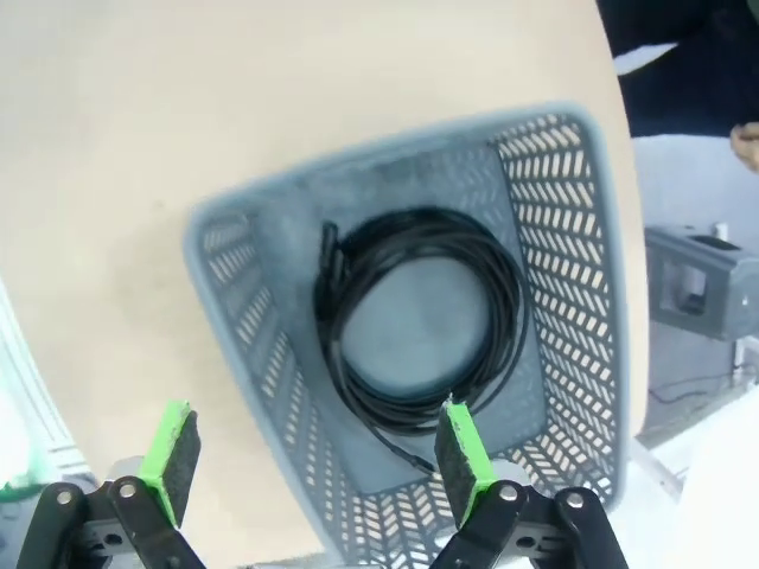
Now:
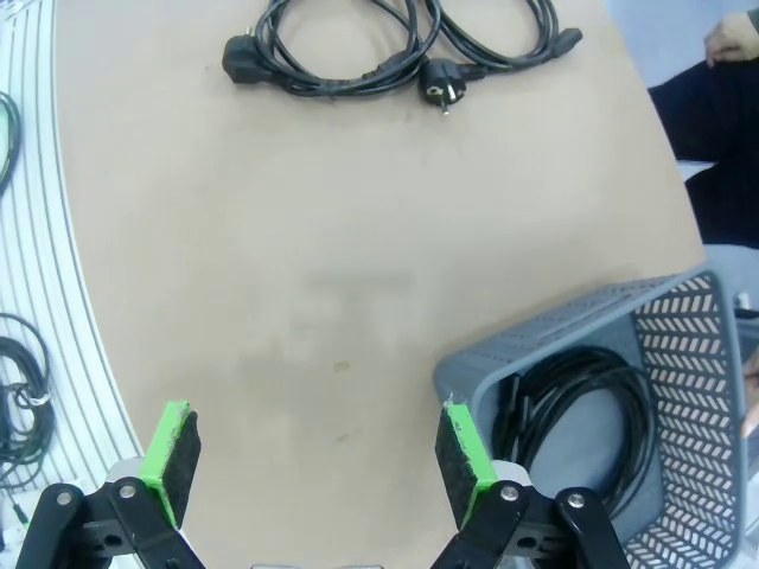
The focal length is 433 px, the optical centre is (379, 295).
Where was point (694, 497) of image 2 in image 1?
[573, 418]
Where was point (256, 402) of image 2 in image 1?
[83, 244]
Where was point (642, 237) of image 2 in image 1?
[534, 93]
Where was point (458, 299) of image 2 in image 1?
[279, 139]
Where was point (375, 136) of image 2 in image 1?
out of view
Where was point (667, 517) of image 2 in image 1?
[548, 436]
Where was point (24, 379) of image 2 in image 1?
out of view
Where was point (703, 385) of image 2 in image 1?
[579, 276]
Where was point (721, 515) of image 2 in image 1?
[601, 451]
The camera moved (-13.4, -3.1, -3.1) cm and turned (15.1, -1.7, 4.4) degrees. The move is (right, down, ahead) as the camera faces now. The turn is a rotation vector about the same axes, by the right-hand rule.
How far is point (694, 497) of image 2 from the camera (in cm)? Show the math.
Match in image 1: (573, 418)
Lens distortion: too large to triangulate
Depth ≈ 31.9 cm
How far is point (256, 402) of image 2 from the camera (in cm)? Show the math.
Match in image 1: (83, 244)
Lens distortion: too large to triangulate
Depth ≈ 32.9 cm
